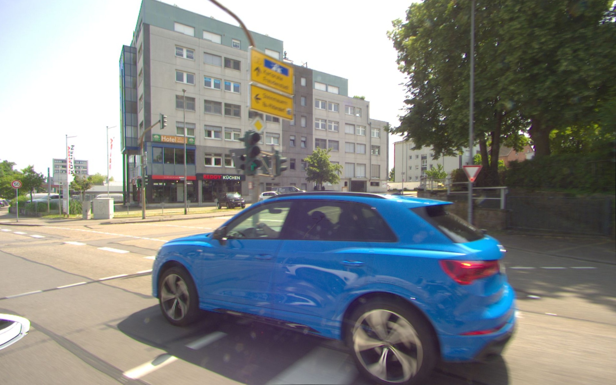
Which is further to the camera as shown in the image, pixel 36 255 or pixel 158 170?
pixel 158 170

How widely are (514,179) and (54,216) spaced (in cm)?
3515

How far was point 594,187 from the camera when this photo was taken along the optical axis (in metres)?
11.6

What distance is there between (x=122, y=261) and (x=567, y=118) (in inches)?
644

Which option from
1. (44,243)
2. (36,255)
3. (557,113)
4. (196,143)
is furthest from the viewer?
(196,143)

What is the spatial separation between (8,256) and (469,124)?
18.8 m

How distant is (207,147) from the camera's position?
4000cm

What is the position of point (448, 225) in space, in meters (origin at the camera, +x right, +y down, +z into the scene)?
(1.12, 0.21, 2.53)

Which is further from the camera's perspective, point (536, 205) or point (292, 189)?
point (292, 189)

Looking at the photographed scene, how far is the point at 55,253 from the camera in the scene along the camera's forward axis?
30.6 feet

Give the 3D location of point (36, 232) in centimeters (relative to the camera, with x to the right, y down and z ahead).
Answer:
(-1342, 163, 1553)

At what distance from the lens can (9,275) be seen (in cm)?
662

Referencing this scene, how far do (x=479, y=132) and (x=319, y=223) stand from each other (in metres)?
15.0

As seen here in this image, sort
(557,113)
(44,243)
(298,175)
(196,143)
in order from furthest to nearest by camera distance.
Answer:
(298,175), (196,143), (557,113), (44,243)

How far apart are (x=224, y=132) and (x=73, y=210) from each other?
18.6 meters

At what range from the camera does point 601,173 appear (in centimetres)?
1134

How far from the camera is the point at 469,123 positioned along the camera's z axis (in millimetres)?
16003

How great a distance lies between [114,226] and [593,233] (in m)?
22.3

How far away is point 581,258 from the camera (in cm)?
829

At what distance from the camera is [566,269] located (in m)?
7.07

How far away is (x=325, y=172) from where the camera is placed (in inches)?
1648

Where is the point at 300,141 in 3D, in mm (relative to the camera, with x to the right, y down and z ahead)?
(-1240, -8332, 47969)
